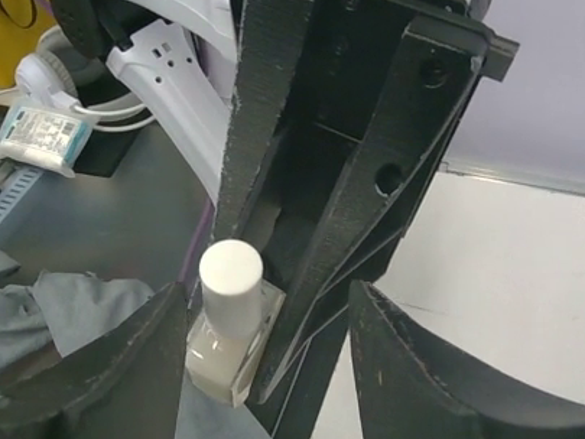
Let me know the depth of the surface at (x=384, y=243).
19.8 cm
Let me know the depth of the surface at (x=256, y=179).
17.6 cm
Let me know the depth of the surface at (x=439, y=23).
15.5 cm
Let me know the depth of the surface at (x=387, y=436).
10.2 cm
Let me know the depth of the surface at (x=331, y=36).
17.3 cm
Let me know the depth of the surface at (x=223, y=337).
15.7 cm
